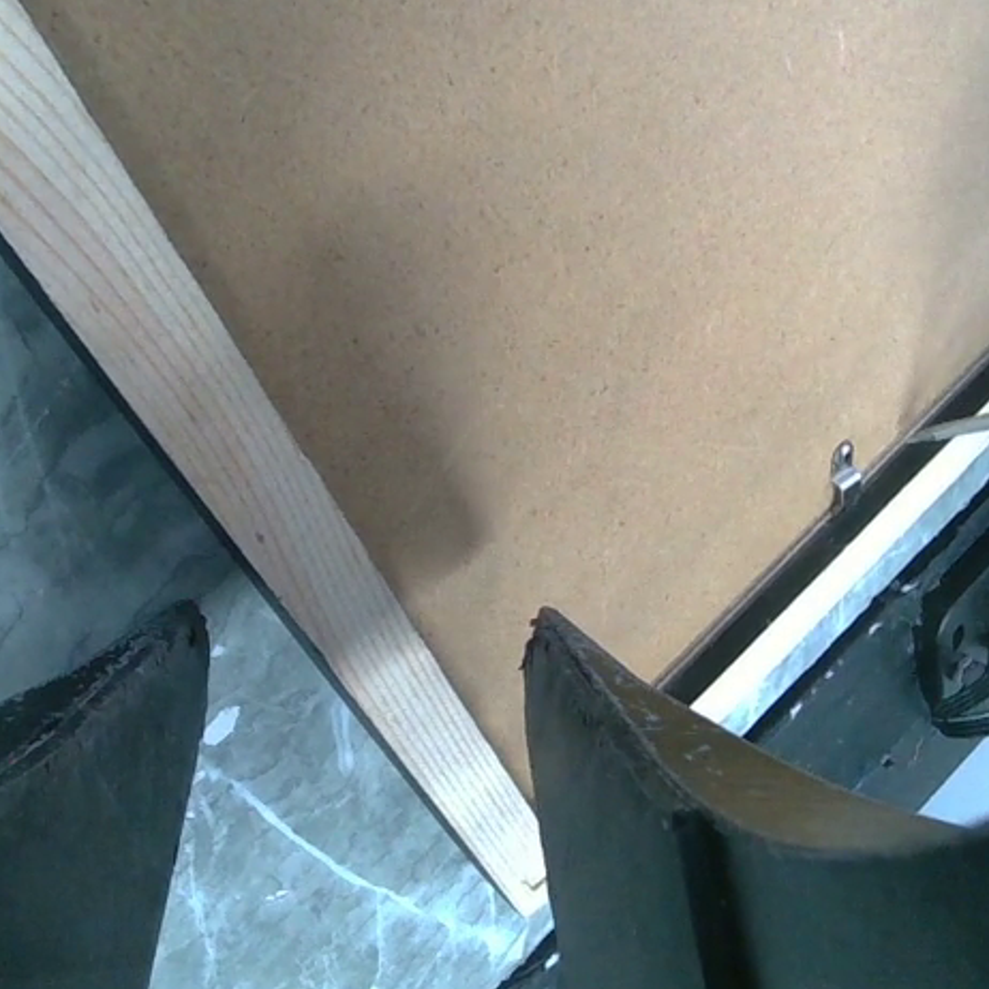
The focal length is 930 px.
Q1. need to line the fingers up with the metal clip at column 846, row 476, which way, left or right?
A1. Right.

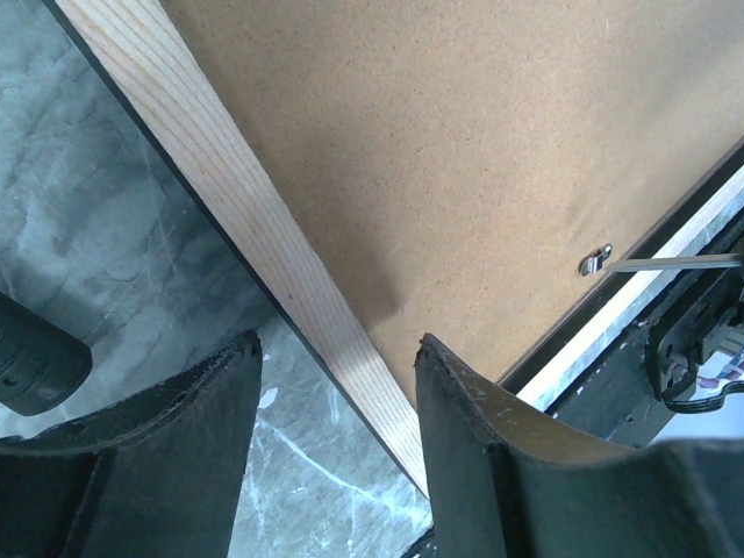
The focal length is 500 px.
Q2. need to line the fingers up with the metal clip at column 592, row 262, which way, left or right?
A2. Right.

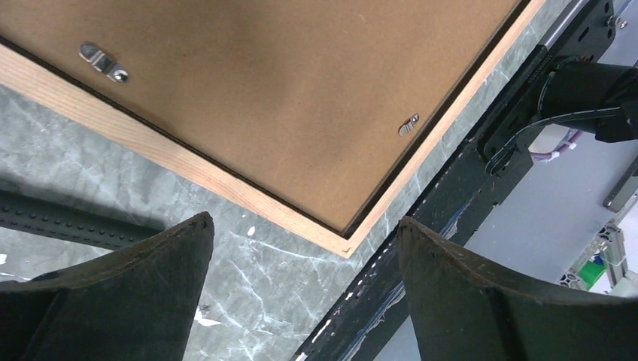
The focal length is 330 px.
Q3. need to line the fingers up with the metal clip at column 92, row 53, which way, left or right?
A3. Left.

